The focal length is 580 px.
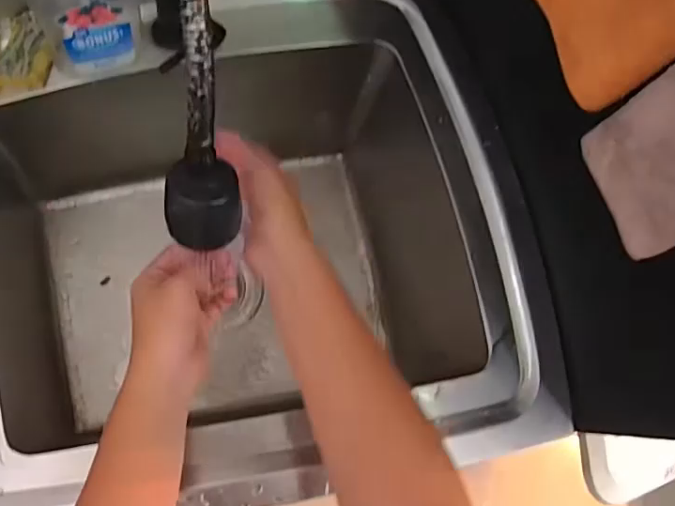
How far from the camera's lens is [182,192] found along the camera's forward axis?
1.082 feet

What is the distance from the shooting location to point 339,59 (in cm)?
61.4

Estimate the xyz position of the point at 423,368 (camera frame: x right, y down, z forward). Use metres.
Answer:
(0.094, 0.116, 0.607)

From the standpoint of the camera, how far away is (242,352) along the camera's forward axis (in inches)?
26.68

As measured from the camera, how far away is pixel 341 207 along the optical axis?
0.739 metres

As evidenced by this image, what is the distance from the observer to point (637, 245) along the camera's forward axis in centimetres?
37.1

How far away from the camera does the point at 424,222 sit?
0.560m

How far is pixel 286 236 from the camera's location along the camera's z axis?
15.49 inches

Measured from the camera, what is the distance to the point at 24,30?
0.434m

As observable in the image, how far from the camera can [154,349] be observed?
1.117 feet
